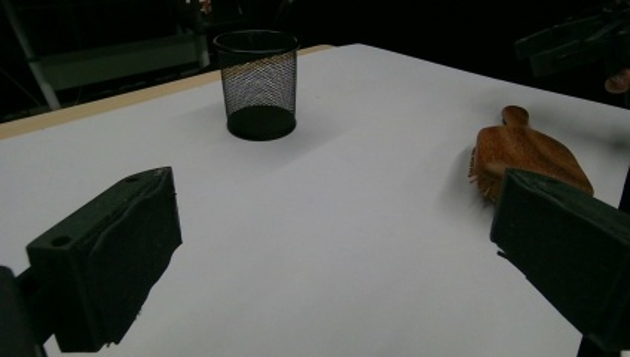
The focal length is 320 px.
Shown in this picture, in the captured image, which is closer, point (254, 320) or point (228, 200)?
point (254, 320)

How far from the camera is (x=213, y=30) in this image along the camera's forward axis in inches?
70.73

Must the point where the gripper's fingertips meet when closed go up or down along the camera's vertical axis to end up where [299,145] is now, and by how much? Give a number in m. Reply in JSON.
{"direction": "up", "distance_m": 0.039}

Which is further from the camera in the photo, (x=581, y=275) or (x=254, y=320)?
(x=254, y=320)

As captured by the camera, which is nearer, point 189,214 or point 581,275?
point 581,275

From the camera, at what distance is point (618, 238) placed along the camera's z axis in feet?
0.19

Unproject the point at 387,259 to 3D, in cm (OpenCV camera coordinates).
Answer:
(5.3, 5.9, 23.7)

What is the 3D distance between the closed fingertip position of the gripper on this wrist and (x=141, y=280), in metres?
0.07

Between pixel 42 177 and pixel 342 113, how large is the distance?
328 mm

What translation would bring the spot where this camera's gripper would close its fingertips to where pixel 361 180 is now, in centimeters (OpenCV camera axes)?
(3.5, 0.0, 20.1)

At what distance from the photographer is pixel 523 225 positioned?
7.9 centimetres

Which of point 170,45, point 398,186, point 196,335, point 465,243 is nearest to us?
point 196,335

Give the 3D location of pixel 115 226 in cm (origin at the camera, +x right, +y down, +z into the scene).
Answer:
(-4.0, 1.0, 6.5)

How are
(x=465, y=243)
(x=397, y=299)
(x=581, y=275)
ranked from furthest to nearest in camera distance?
1. (x=465, y=243)
2. (x=397, y=299)
3. (x=581, y=275)

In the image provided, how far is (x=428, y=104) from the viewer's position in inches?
18.22

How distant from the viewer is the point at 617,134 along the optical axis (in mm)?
418

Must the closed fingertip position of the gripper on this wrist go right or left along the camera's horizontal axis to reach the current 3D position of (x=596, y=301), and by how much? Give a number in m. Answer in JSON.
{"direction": "right", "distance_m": 0.046}

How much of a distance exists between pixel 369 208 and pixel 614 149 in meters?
0.34

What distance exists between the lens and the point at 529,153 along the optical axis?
0.27 metres

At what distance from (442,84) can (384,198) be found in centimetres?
33.5

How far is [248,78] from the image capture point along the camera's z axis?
31.9 centimetres

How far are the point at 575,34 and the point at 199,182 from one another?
43.3 cm

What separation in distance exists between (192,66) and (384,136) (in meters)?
1.69

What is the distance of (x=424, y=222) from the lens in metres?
0.27

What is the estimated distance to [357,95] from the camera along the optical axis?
18.81 inches

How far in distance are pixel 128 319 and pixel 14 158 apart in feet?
1.19

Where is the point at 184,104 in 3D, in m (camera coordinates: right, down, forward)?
(-0.174, -0.099, 0.432)
